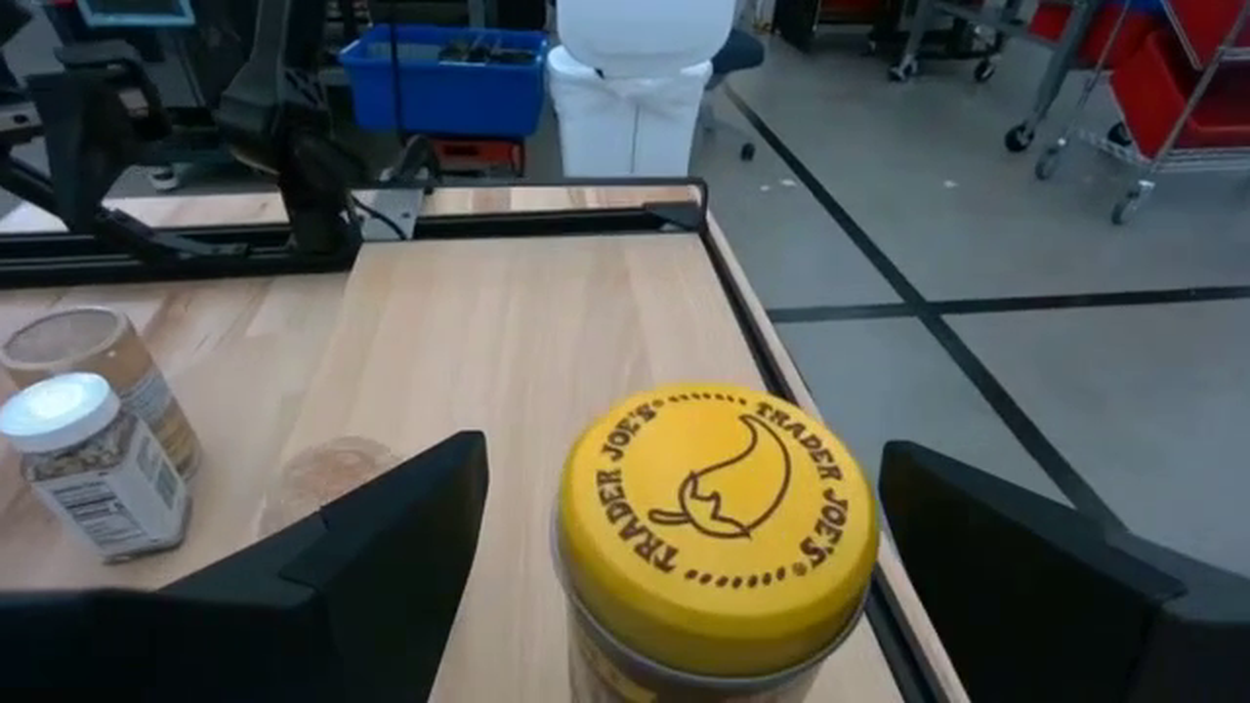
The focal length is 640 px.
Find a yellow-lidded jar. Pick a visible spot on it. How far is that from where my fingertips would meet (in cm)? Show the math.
Where the fingertips would meet: pixel (688, 464), depth ≈ 10.9 cm
Yellow-lidded jar: pixel (717, 510), depth ≈ 8.8 cm
Ahead = object depth - fingertip depth = 8.8 - 10.9 = -2.1 cm
Right of the fingertips ≈ 0.2 cm
Down from the fingertips ≈ 0.3 cm
Straight-line distance = sqrt(ahead^2 + right^2 + down^2) = sqrt((-2.1)^2 + 0.2^2 + 0.3^2) = 2.1 cm
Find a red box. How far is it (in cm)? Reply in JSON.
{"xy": [1157, 79], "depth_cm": 226.1}
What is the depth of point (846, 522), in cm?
8.9
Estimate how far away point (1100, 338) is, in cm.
179.8
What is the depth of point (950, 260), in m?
2.106
